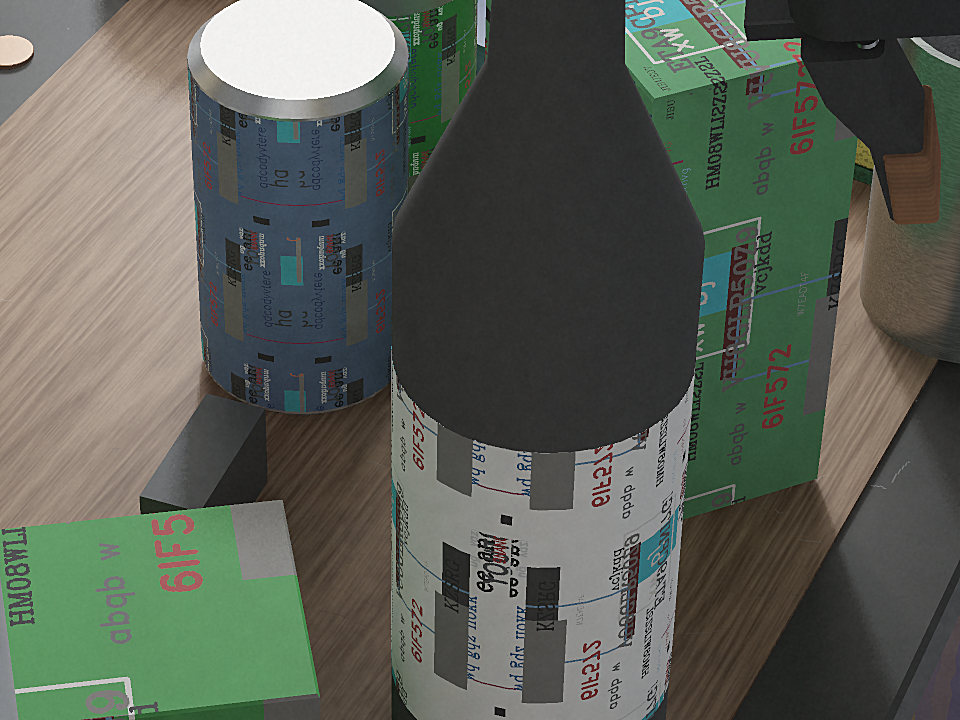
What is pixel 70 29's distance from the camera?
3.797 ft

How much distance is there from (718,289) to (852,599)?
0.106m

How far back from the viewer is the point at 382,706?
0.897 m

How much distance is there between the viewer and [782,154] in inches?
34.65

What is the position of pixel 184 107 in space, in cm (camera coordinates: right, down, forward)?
(-10.5, -9.0, 111.8)

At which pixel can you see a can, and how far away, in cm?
[298, 198], 93.2 cm

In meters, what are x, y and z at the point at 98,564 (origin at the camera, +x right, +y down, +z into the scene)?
(-0.103, 0.055, 0.845)

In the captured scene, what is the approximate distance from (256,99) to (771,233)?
155 mm

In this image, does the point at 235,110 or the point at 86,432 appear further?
the point at 86,432

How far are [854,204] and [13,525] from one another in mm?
318

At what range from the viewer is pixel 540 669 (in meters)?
0.804

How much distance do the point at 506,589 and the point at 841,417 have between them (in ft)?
0.785

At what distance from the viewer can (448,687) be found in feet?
2.687

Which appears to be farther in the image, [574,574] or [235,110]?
[235,110]

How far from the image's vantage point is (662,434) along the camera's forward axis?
770 millimetres

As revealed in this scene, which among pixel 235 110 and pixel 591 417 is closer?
pixel 591 417

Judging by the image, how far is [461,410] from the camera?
75.5 centimetres

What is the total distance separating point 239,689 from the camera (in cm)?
81.0
